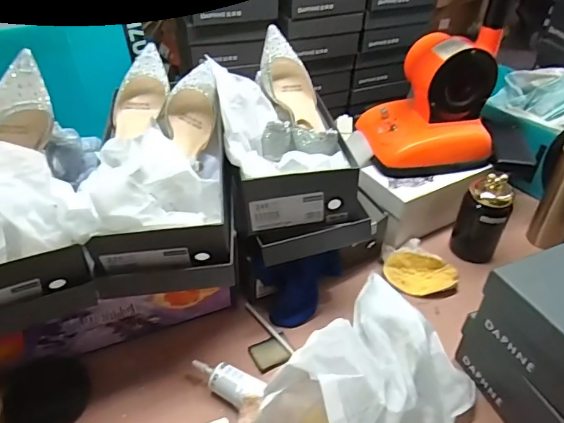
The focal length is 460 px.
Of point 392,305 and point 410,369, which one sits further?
point 392,305

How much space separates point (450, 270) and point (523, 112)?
39.2 cm

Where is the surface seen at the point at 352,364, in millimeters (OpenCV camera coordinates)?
(69, 150, 448)

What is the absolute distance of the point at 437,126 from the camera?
2.609ft

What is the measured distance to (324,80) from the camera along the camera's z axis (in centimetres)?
108.8

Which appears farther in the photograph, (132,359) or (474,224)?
(474,224)

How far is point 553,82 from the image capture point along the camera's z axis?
917 millimetres

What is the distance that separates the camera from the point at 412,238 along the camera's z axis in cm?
82.8

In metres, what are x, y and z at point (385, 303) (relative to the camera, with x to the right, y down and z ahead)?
(0.145, 0.129, 0.642)

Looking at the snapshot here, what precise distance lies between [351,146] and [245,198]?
0.343 m

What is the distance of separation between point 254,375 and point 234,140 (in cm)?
32.1

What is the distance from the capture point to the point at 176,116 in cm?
66.9

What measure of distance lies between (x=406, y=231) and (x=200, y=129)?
40.0 centimetres

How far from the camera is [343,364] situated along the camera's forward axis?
1.482 ft

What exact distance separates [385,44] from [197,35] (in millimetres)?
441

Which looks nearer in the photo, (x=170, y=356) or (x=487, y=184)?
(x=170, y=356)

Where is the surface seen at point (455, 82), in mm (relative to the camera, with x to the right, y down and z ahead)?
(292, -216, 771)

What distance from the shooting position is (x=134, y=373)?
628 mm

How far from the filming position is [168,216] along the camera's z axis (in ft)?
1.684

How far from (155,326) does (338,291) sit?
11.46 inches

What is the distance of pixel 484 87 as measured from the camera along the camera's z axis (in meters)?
0.781

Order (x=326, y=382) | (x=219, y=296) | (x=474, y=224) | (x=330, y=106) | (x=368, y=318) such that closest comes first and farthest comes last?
(x=326, y=382) < (x=368, y=318) < (x=219, y=296) < (x=474, y=224) < (x=330, y=106)

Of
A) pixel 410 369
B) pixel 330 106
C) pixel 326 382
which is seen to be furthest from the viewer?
pixel 330 106
